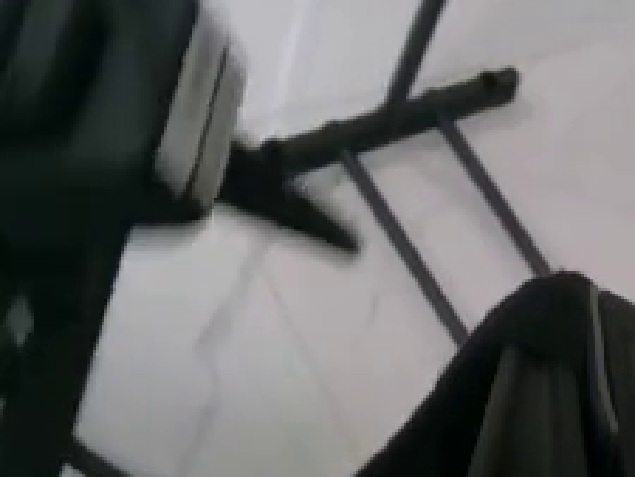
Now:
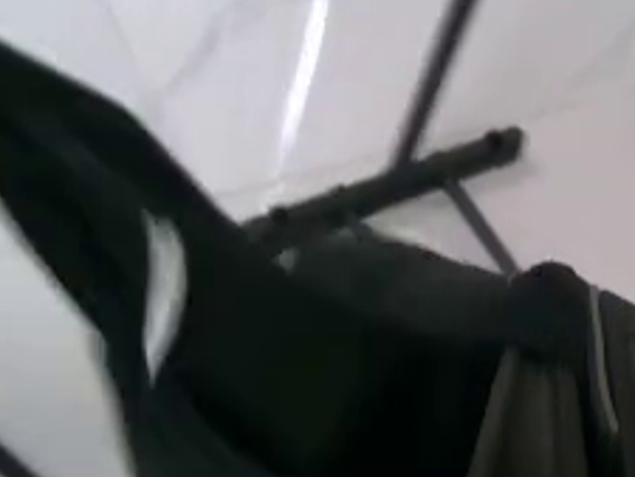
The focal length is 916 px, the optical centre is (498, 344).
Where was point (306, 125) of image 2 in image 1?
[301, 61]
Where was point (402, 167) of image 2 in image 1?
[396, 106]
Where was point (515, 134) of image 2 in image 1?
[510, 75]
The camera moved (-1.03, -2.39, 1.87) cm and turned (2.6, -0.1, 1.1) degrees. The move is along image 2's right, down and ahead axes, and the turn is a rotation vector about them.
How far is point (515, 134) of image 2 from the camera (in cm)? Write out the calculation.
Match in image 1: (510, 75)
Lens distortion: small
With the camera's turn undone = (510, 75) rotated by (-2.6, 0.1, -1.1) degrees = (507, 119)
Shift in y = 119 - 134 = -15 px
Pixels from centre = 119 - 344 = -225 px
Depth = (focal length * move down - pixels from centre * move ahead) / shift = (916 * (-2.39) - (-225) * 1.87) / (-15) = (-2189.24 - (-420.75)) / (-15) = -1768.49 / (-15) = 117.9 cm
